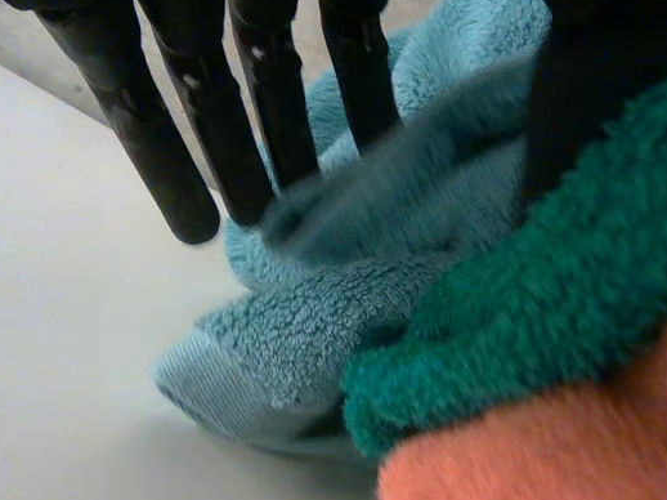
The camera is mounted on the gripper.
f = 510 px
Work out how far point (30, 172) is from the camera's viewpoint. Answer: Estimated at 19.0 inches.
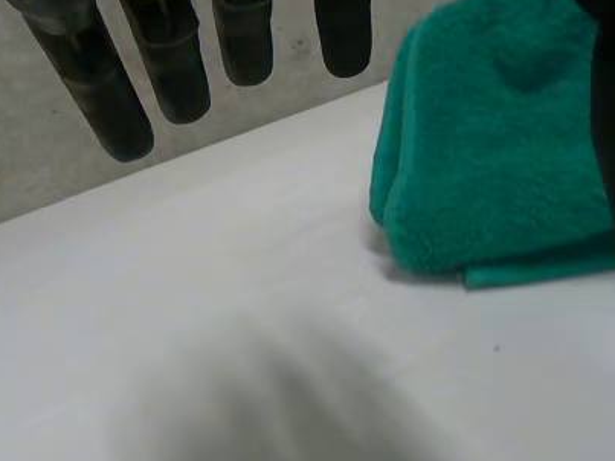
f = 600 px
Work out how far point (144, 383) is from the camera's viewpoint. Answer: Estimated at 10.6 inches.
